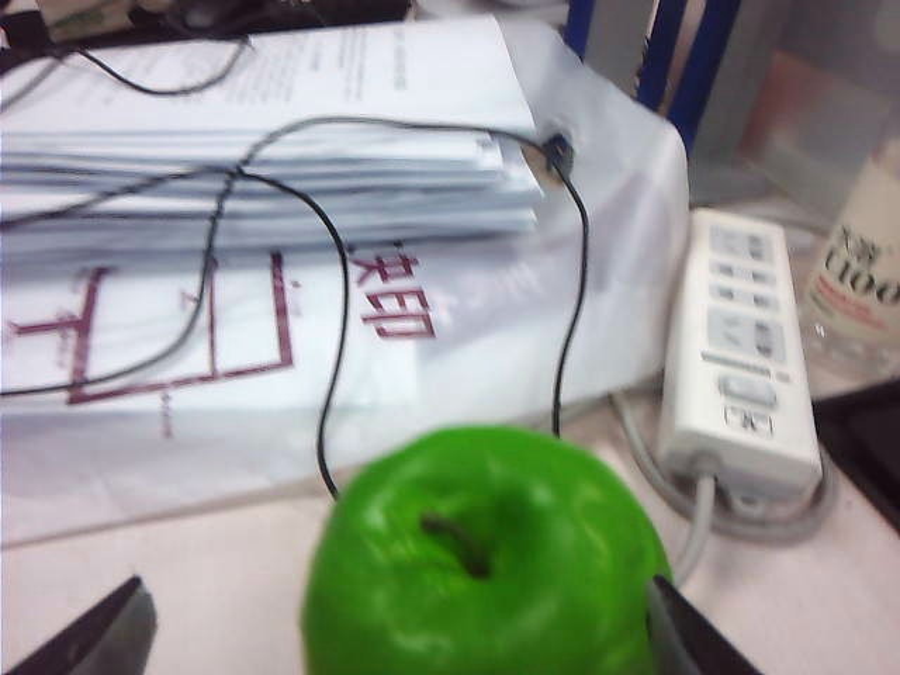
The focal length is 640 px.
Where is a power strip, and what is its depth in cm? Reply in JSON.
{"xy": [736, 421], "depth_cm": 25.7}
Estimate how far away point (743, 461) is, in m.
0.253
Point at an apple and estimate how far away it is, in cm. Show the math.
Location: (488, 549)
Edge pixels: (317, 551), (663, 551)
Span in the image = 663 - 317 = 346 px
True span ~ 7.2 cm
Distance = focal length * true span / span in the image = 640 * 7.2 / 346 = 13.3 cm
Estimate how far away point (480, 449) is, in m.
0.140
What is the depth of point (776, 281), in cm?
33.9
